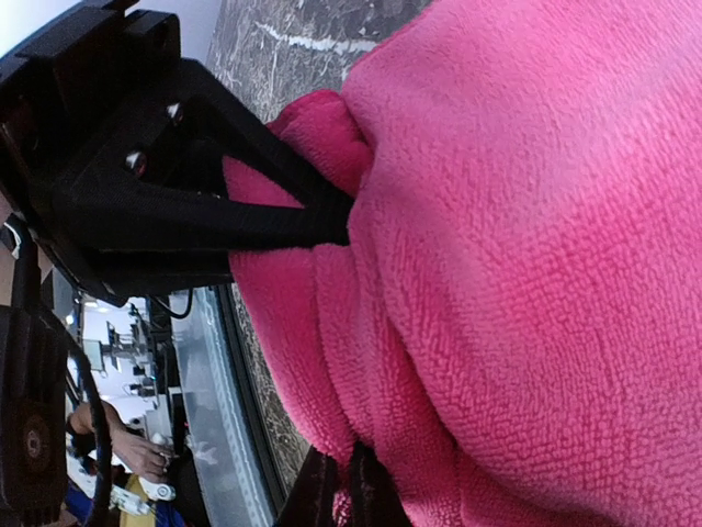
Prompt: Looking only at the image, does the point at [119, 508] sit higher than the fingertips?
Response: No.

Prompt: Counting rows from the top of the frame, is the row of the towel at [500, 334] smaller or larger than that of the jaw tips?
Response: The row number is smaller for the towel at [500, 334].

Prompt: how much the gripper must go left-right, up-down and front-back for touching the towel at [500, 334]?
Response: 28mm right, 49mm up and 11mm back in the hand's frame.

